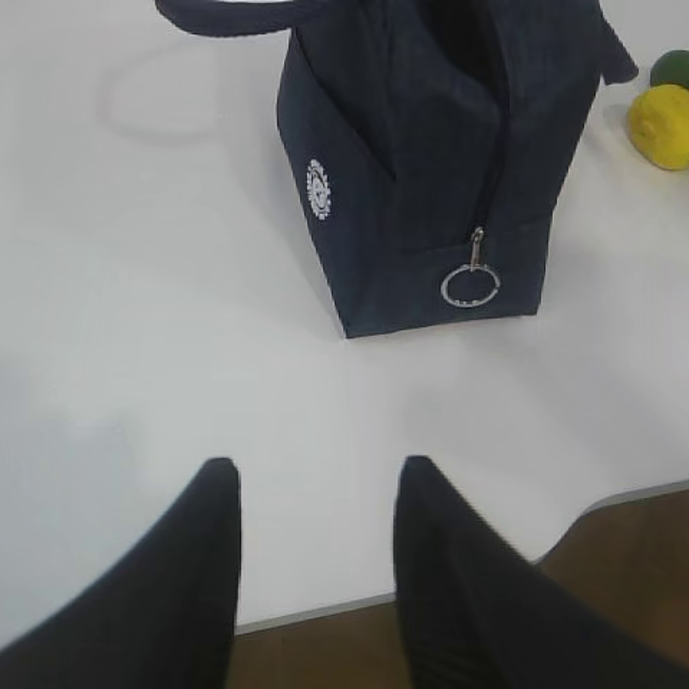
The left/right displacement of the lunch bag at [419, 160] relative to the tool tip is 4.8 centimeters right.
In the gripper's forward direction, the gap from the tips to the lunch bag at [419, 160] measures 22.4 centimeters.
